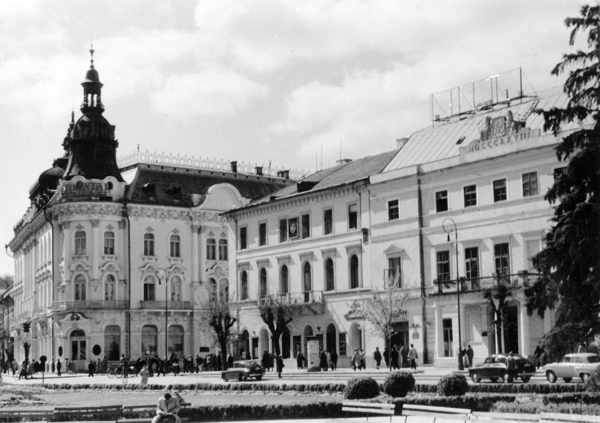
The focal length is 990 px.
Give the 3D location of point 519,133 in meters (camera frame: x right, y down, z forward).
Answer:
(11.36, -4.03, 51.31)

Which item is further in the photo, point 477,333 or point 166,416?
point 477,333

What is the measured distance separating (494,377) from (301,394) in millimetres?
7829

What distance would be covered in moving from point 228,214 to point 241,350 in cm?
987

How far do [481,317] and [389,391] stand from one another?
883 inches

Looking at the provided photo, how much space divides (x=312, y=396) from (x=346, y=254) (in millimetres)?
26956

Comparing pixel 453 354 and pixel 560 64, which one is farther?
pixel 453 354

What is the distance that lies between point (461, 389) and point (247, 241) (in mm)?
41781

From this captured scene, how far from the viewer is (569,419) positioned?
19.0 metres

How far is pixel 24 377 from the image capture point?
243ft

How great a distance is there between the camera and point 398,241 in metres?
58.2

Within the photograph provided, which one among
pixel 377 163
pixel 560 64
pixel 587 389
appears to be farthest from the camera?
pixel 377 163

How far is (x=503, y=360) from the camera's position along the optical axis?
39719 millimetres

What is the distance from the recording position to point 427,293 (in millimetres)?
55812

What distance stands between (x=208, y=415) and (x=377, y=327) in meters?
28.4

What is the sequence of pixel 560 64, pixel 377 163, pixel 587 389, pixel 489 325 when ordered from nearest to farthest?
pixel 587 389 < pixel 560 64 < pixel 489 325 < pixel 377 163

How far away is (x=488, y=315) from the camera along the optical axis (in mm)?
51781

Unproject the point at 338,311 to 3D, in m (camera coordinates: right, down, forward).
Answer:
(2.38, 6.28, 62.03)

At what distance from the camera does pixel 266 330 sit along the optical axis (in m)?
67.8

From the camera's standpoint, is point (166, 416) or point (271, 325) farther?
point (271, 325)

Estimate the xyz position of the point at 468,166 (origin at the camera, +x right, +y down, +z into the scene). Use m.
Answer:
(9.12, -2.44, 53.81)

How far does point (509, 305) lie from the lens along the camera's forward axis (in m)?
50.9

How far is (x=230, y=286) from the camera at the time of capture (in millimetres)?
71688
